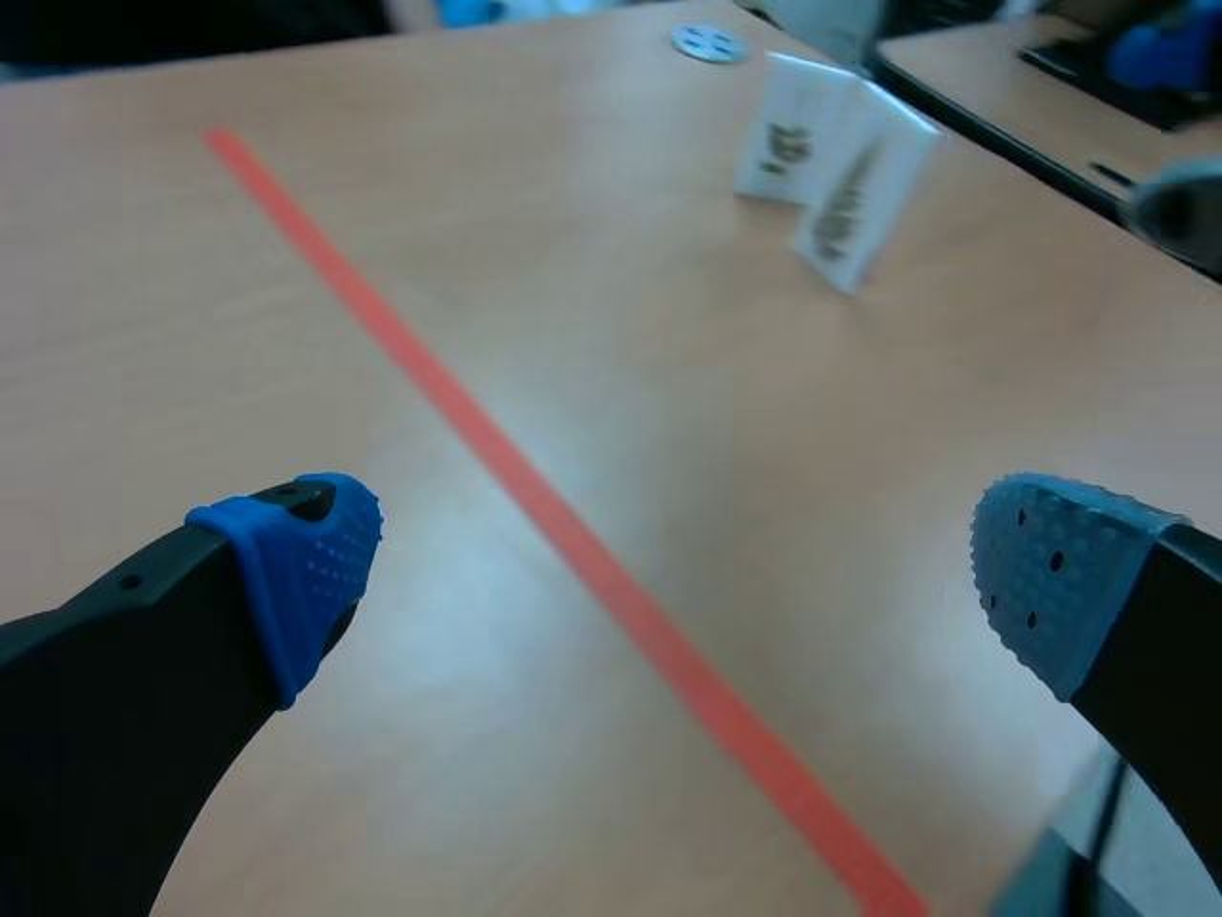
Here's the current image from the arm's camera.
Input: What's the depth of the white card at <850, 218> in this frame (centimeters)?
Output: about 43.4 centimeters
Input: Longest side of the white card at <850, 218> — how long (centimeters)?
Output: about 10.5 centimeters
